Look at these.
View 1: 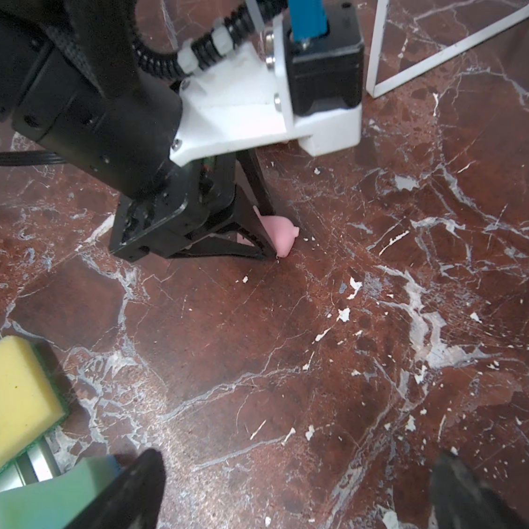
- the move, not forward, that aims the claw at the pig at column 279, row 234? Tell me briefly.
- 0.8 cm left and 0.8 cm up.
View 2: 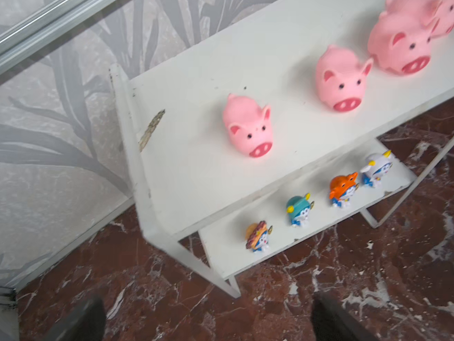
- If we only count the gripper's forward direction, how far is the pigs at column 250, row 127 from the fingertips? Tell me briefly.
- 9.7 cm or so.
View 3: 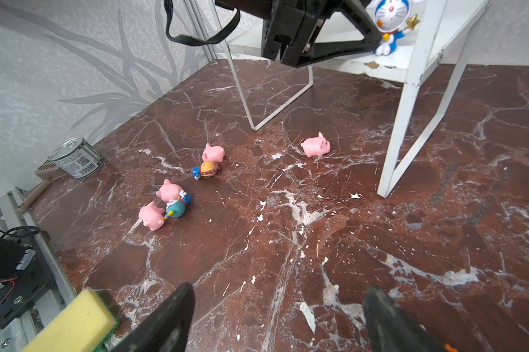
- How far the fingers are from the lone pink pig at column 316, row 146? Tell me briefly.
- Approximately 27.3 cm.
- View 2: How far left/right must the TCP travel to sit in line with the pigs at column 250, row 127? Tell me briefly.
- Something like 3.1 cm right.
